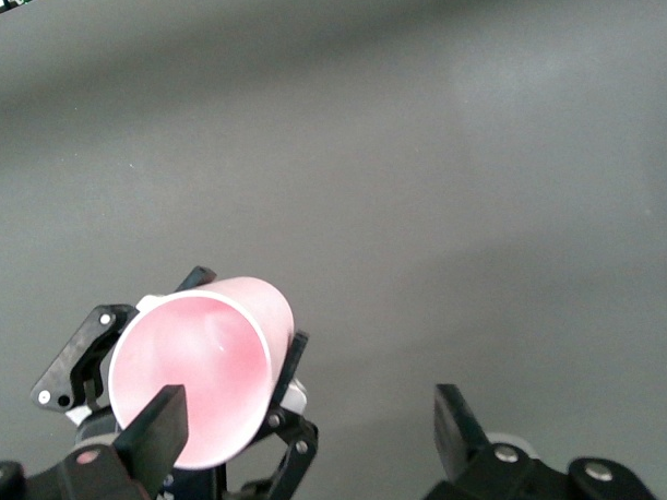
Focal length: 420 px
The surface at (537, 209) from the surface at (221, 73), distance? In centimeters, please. 45.2
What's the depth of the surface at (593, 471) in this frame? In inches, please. 3.8
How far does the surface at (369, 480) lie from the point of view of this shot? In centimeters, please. 62.8
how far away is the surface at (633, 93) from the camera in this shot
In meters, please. 0.520
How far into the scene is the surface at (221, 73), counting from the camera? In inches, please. 21.9
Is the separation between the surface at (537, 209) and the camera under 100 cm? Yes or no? yes
